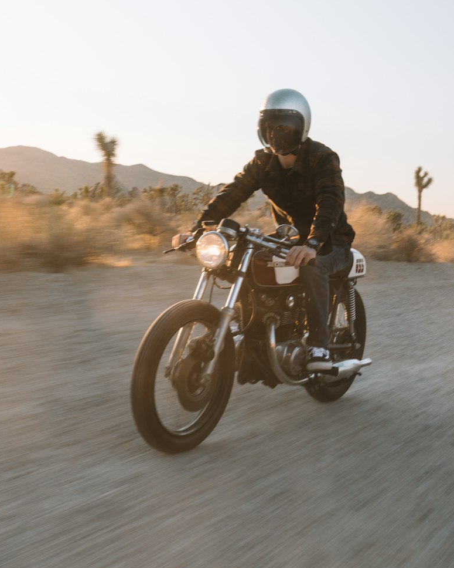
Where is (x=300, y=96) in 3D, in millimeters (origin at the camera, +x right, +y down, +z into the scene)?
(490, -1252, 4546)

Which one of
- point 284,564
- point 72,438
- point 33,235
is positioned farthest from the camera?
point 33,235

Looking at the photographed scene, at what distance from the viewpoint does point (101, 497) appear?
3.26 metres

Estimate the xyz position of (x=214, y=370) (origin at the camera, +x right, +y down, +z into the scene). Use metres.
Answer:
(-0.08, 0.51, 4.02)

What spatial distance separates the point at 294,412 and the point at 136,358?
166cm

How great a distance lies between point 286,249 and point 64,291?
538 cm

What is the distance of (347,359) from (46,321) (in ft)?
11.9

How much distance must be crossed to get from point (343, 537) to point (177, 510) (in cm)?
76

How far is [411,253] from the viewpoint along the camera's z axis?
20.1m

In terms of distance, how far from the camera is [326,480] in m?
3.62

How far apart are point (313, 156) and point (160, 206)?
12417mm

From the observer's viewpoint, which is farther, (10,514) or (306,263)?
(306,263)

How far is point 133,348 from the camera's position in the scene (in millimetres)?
6658

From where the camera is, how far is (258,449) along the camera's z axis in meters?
4.05

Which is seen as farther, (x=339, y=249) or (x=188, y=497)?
(x=339, y=249)

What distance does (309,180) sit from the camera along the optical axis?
4.76 meters

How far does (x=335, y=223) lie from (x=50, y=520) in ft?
8.24

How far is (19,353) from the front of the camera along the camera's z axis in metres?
6.01

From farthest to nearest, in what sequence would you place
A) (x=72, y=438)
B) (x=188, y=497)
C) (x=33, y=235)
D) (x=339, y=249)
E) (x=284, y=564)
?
(x=33, y=235) > (x=339, y=249) > (x=72, y=438) > (x=188, y=497) > (x=284, y=564)

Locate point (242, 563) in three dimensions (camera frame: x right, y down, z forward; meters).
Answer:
(0.06, 1.11, 2.74)

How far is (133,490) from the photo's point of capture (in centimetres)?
334

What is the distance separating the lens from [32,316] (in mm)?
7515
